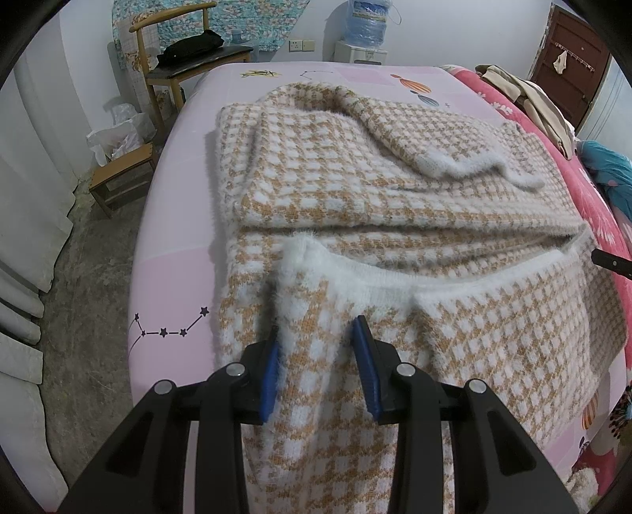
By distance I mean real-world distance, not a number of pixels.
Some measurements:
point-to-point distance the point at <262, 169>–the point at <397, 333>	114 millimeters.
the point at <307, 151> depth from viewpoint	146 millimeters.
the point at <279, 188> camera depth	126 millimeters.
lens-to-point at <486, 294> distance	113 millimeters.
